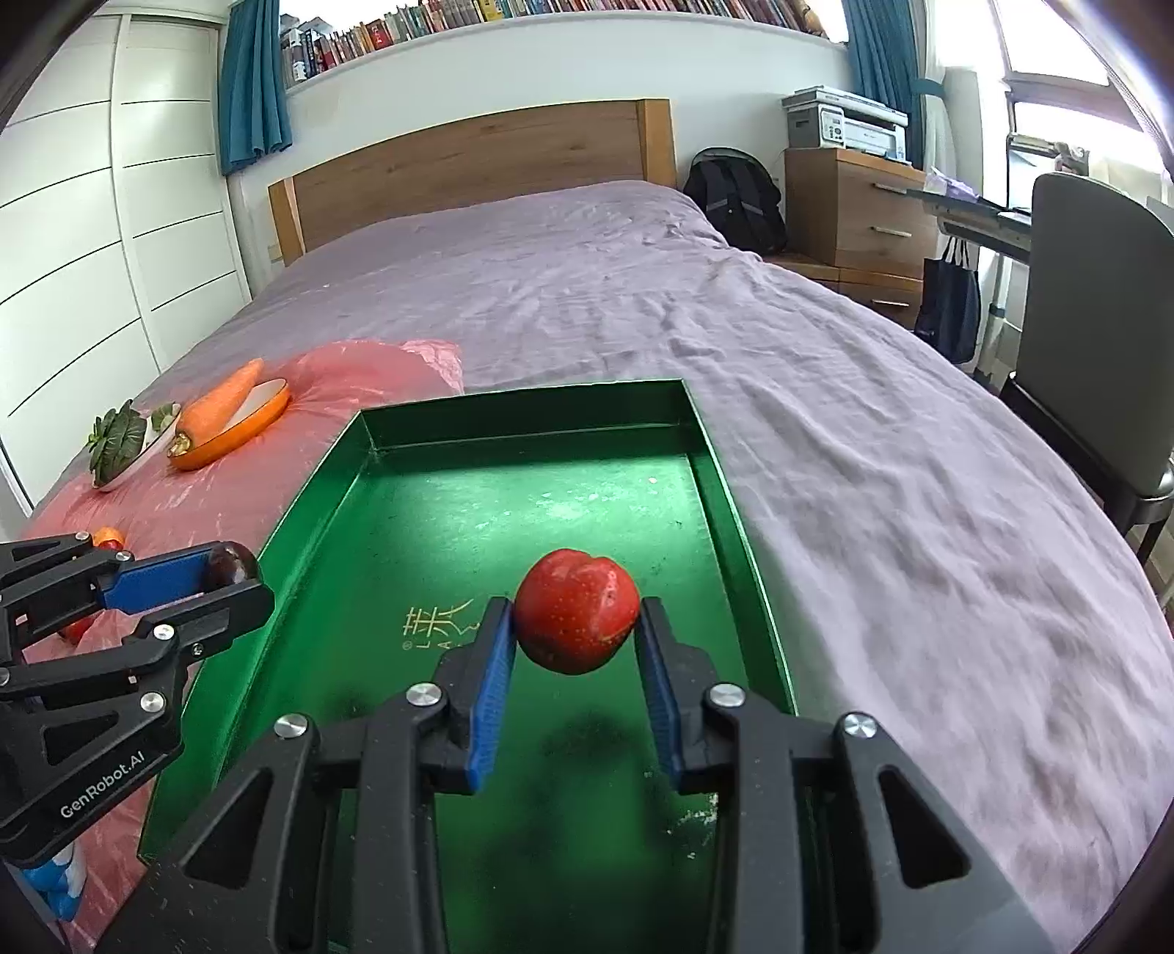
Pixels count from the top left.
(1) To touch the carrot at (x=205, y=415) and then the bright red round fruit at (x=577, y=604), should the gripper travel to the right or left?
Solution: right
(2) Moving the carrot the greatest distance sideways to touch a side border, which border, left or right, would it touch?
Solution: right
